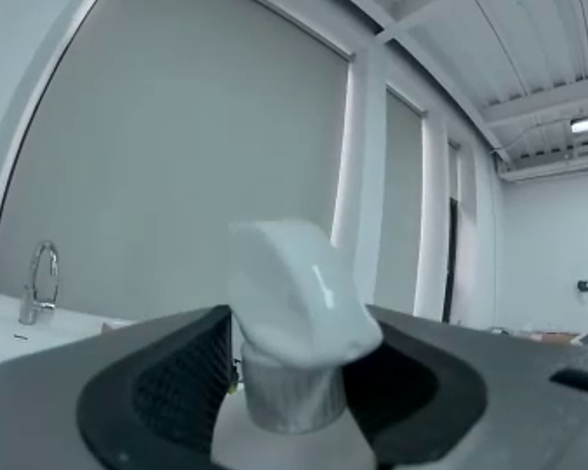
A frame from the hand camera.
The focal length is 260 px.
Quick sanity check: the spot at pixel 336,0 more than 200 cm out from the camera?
no

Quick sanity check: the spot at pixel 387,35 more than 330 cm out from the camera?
no

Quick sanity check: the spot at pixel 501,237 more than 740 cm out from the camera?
no

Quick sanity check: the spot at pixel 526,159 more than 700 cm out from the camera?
no

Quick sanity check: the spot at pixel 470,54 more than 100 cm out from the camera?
yes

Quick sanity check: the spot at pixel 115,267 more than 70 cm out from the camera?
yes

